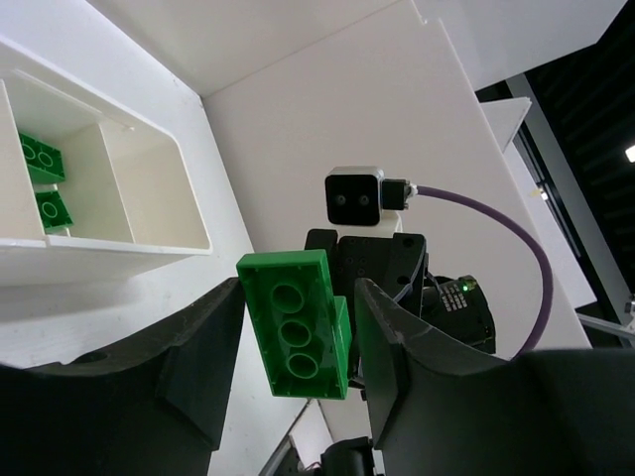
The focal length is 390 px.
Exercise: find the lateral displacement from the fingertips to the green rectangular plastic brick @ (301, 321). [mm]
Answer:
Left 1 mm.
